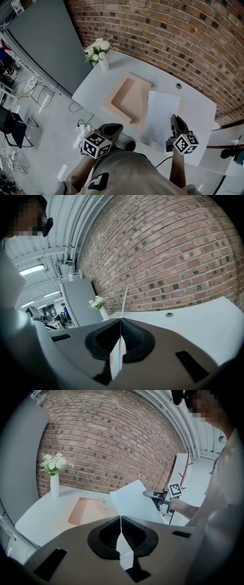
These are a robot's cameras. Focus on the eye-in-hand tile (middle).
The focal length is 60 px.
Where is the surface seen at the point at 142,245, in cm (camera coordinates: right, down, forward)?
(17.1, -38.0, 39.9)

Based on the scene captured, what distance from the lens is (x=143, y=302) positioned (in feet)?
1.807

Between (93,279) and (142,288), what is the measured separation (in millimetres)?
1030

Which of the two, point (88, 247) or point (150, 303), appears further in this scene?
point (88, 247)

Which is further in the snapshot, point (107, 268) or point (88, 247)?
point (88, 247)

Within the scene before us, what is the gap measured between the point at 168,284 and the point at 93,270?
1158 mm

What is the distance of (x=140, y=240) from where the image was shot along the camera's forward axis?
15.33 inches

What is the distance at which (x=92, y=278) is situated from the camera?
45.17 inches

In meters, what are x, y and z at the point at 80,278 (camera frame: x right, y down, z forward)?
(-1.233, -0.360, 1.473)

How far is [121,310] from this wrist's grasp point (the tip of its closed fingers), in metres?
0.745

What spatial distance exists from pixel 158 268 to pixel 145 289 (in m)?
0.213

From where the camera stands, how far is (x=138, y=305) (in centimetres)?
59.3

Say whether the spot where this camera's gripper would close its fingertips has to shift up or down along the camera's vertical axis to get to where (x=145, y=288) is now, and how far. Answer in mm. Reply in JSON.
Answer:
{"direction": "up", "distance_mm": 73}

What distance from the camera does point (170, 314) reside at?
12.97 inches

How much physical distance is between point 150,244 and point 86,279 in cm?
115.7

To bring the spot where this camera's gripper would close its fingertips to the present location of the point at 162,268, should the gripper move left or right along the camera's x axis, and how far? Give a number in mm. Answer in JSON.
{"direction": "right", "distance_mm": 313}

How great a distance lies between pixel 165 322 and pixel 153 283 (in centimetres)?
31.0

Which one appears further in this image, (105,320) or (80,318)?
(80,318)

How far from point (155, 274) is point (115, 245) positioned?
547 millimetres

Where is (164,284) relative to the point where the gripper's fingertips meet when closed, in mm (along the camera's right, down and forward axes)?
(337, -103, 282)

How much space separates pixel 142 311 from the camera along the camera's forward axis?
569mm

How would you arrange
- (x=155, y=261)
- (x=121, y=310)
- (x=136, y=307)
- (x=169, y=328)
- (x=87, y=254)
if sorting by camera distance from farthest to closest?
(x=87, y=254) > (x=121, y=310) > (x=136, y=307) > (x=155, y=261) > (x=169, y=328)

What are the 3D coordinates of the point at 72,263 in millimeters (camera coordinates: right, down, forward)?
(-1794, -979, 1585)

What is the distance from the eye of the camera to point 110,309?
3.273 feet

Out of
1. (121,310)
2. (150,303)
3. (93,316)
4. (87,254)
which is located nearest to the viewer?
(150,303)

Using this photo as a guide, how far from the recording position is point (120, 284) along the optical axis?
2.257 ft

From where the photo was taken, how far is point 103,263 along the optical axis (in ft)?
2.522
